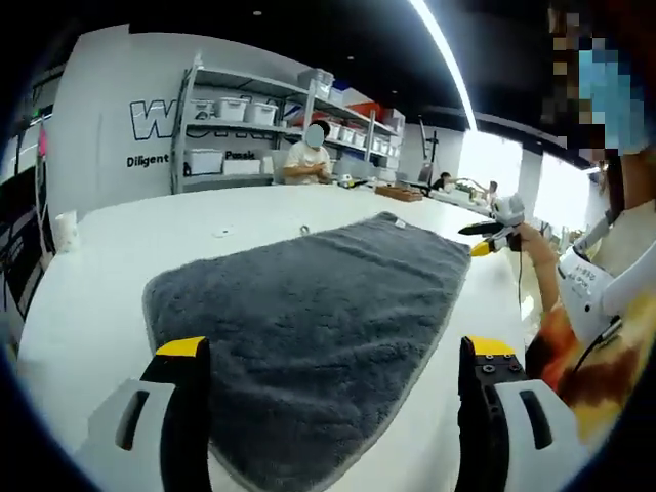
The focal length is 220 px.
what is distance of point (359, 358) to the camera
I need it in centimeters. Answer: about 18.6 centimeters
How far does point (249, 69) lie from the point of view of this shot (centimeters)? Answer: about 205.1 centimeters
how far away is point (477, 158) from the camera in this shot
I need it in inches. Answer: about 177.9 inches
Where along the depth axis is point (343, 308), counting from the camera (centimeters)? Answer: about 25.8 centimeters
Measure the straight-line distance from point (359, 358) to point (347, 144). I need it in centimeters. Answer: about 358.2 centimeters
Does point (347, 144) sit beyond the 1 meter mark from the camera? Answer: yes
